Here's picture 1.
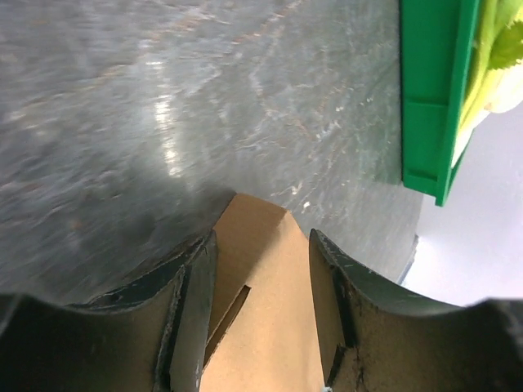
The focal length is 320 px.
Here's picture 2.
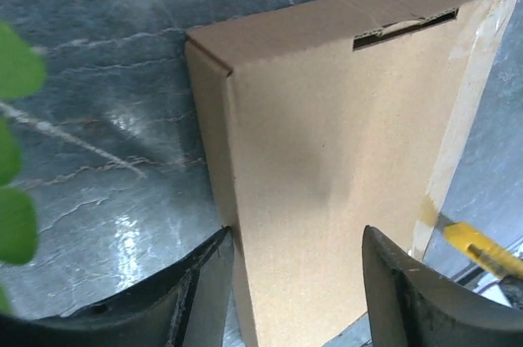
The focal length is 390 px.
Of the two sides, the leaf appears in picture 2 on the left.
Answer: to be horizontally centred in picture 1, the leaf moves left.
